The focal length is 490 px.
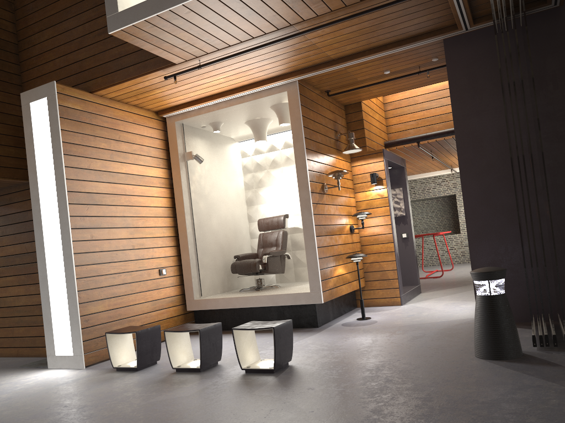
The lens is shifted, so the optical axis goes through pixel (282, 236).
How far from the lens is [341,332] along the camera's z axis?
5560 mm

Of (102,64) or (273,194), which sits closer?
(102,64)

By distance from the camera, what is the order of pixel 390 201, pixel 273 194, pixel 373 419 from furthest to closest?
pixel 273 194, pixel 390 201, pixel 373 419

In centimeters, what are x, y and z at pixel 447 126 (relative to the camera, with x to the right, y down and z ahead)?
(273, -180, 808)

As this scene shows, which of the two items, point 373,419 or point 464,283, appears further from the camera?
point 464,283

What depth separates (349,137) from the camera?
680cm

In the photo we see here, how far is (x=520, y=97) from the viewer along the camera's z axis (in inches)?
194

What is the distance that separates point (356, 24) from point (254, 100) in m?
1.87

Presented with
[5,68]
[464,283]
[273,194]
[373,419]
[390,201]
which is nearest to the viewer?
[373,419]

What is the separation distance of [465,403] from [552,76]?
3.57 metres

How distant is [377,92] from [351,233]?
2020 mm

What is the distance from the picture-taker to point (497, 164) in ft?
16.5

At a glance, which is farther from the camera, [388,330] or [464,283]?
[464,283]

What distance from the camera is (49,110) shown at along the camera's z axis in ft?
17.3

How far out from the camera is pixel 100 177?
222 inches

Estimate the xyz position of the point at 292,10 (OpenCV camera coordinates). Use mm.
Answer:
(83, -1951, 4218)

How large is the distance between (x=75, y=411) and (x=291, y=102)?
13.3 ft

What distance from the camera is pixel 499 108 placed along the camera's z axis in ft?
16.4

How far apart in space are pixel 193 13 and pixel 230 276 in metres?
4.23

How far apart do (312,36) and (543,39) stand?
2.28 m

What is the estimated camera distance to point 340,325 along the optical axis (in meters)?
6.00

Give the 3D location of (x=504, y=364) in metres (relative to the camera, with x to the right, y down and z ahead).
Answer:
(1.61, 0.94, 3.56)

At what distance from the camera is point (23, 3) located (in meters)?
6.13
